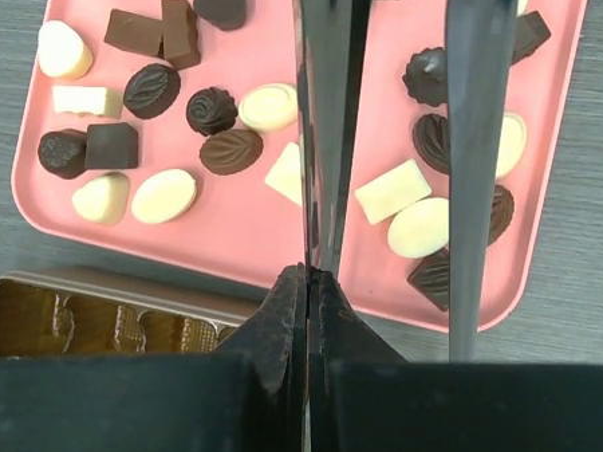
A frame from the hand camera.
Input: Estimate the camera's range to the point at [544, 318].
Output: 27.2cm
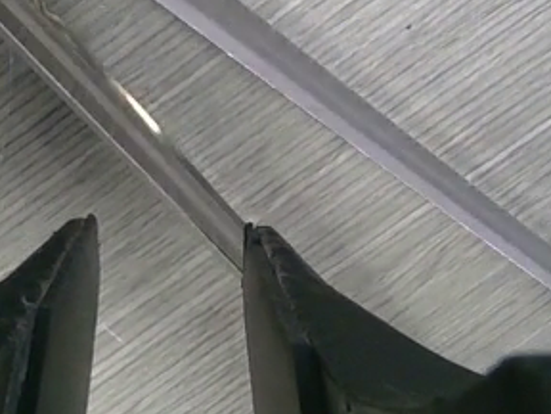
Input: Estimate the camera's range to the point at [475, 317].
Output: 22.5cm
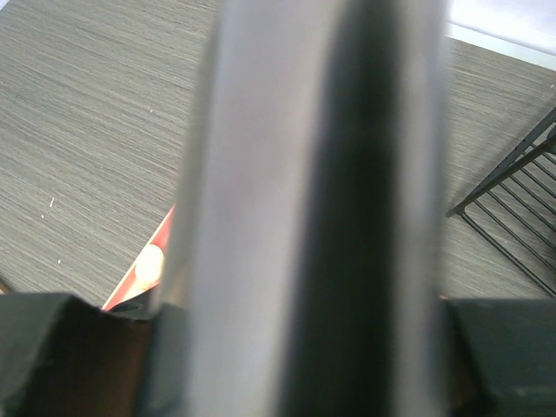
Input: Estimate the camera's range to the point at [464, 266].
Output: 30.7cm
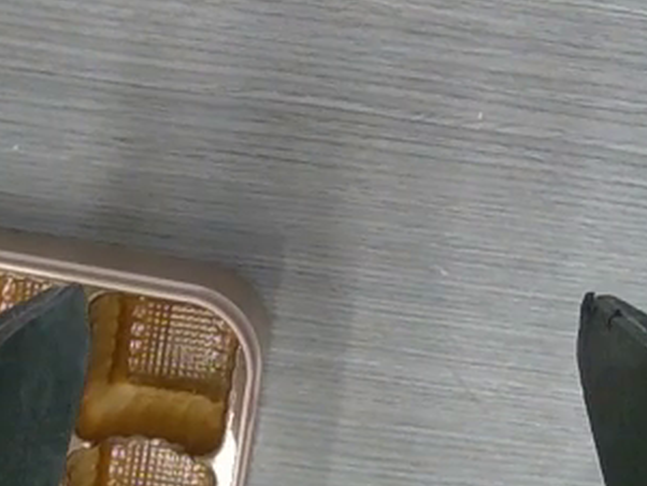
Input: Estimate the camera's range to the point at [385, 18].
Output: 27.3cm
